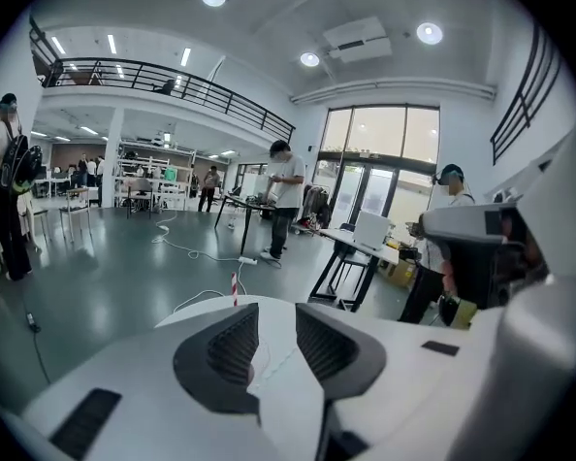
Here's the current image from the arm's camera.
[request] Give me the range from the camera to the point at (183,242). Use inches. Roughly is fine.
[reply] 76 inches.
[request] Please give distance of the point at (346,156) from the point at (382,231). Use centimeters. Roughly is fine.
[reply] 391 centimeters.
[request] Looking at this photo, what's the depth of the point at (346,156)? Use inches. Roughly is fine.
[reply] 160 inches.
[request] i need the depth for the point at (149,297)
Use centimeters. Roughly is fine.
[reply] 86 centimeters.
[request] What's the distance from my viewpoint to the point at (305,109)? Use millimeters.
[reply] 4723 millimeters.
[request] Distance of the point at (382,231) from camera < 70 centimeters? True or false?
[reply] False.
